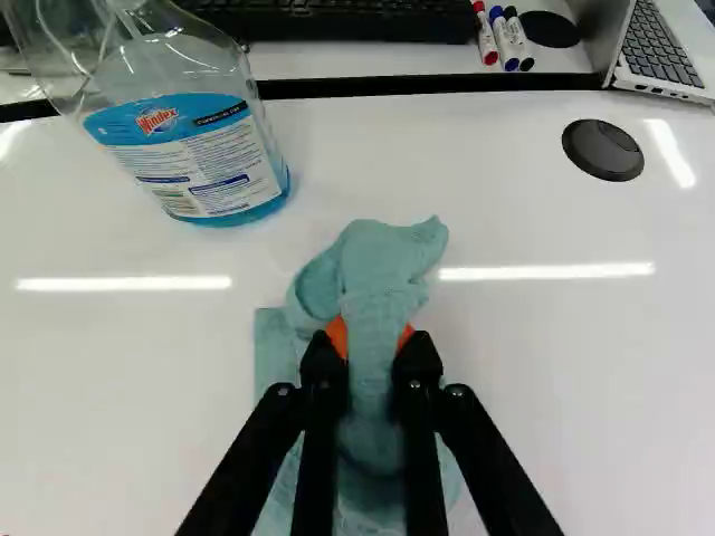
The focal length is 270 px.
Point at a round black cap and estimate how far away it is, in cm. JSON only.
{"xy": [604, 150], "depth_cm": 28.6}
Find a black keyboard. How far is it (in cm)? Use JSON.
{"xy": [335, 17], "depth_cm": 31.9}
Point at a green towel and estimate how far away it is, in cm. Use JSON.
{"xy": [385, 268], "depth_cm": 16.1}
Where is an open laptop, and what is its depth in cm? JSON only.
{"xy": [660, 49], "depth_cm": 33.0}
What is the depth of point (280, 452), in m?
0.116
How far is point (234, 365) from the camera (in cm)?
20.1
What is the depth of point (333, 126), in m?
0.295
